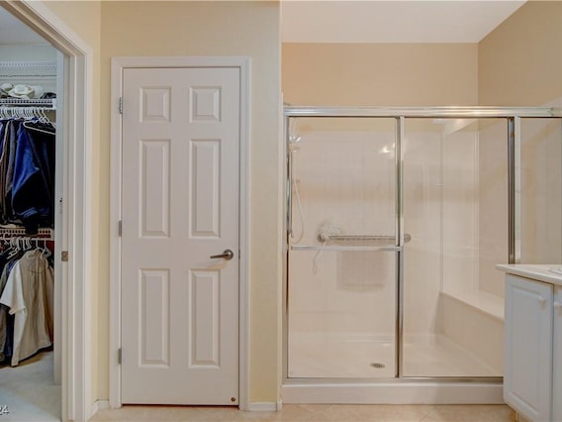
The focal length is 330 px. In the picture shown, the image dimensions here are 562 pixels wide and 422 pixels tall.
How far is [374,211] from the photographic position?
106 inches

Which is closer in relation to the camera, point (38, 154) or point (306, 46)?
point (38, 154)

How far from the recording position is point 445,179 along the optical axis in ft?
8.98

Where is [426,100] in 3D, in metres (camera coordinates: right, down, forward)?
(1.32, -1.00, 3.08)

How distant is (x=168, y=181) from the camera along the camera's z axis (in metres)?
2.03

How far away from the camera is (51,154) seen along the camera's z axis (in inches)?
96.9

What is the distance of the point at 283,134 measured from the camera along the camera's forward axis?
84.3 inches

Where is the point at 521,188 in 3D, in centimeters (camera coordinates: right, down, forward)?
(158, -15, 226)

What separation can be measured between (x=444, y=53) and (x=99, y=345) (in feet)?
11.7

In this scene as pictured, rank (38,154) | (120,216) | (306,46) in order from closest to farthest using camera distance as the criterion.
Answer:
(120,216)
(38,154)
(306,46)

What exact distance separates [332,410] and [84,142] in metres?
2.17

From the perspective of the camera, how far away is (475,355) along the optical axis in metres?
2.46

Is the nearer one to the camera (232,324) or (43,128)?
(232,324)

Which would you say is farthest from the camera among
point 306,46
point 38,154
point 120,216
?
point 306,46

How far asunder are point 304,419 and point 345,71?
2.74 m

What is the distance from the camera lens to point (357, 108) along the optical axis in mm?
2180

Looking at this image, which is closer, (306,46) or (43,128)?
(43,128)

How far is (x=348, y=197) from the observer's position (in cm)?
284

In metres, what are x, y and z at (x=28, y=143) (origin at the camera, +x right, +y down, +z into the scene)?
(-1.84, -0.49, 2.37)

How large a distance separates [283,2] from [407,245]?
2.05 metres

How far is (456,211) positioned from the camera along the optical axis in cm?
277

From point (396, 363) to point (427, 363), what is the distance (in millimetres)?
304

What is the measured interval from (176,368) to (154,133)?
4.74 ft
